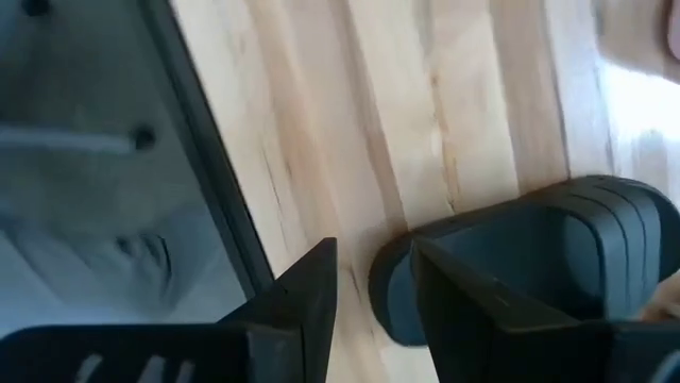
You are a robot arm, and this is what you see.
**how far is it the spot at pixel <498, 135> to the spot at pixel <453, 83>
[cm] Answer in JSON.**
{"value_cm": 5.0}

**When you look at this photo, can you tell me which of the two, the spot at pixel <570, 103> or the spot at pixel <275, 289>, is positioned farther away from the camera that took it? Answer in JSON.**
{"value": "spot at pixel <570, 103>"}

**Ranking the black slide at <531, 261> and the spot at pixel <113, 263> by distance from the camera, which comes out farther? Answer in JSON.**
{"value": "spot at pixel <113, 263>"}

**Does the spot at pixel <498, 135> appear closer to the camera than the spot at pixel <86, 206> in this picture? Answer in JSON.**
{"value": true}

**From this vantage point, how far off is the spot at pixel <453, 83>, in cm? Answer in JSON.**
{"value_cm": 22.5}

